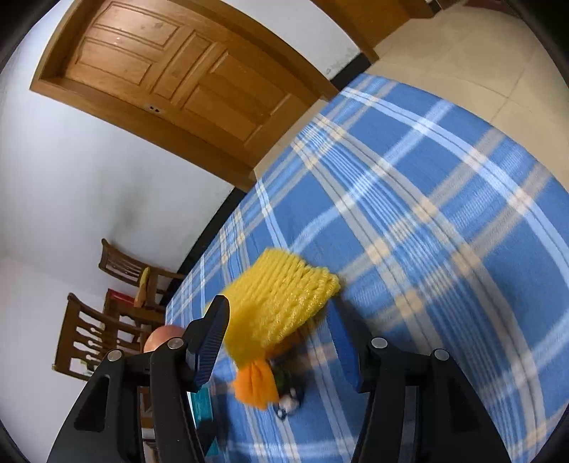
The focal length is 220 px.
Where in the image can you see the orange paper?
[256,386]

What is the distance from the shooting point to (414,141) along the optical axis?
4.61 inches

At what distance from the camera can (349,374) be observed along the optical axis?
73 mm

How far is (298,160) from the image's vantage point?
0.214 metres

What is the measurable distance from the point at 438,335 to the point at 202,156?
1546 mm

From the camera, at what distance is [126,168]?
3.754ft

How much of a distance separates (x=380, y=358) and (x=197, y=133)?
166.6cm

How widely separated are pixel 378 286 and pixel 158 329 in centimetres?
27.6

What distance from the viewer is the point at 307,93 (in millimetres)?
1313

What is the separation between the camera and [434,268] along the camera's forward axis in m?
0.091

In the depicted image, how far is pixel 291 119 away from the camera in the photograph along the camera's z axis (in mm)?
1444

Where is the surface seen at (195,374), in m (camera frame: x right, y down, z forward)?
(-0.031, 0.049, 0.067)

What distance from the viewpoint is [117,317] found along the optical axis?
1.012m

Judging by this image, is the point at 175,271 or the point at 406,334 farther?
the point at 175,271

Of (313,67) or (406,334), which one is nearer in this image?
(406,334)

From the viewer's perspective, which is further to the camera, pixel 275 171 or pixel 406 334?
pixel 275 171

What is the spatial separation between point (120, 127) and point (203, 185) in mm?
732

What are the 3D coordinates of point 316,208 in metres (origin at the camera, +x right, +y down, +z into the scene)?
(0.029, -0.028, 0.172)

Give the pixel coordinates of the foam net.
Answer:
(280, 306)
